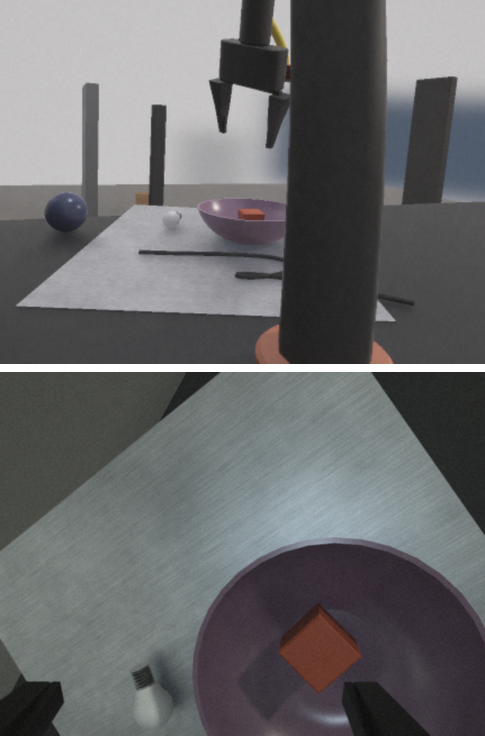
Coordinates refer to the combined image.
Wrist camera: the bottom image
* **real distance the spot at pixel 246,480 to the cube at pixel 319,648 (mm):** 116
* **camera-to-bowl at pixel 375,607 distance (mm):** 224
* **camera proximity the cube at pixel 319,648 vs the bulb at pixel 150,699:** cube
